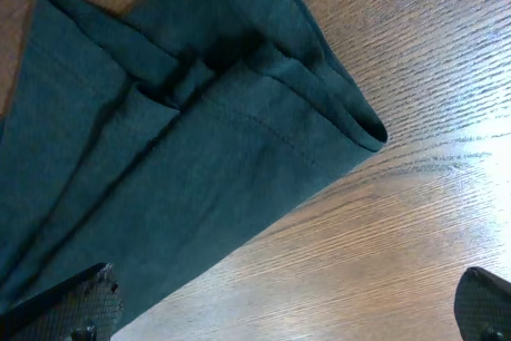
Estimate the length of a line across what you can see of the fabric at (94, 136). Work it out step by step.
Actual span ≈ 16.3 cm
Edge pixels: (28, 37), (190, 278)
Apparent span = √((190 - 28)² + (278 - 37)²) = 290 px
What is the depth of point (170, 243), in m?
0.22
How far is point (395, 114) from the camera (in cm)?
17.6
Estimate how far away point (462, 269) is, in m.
0.23
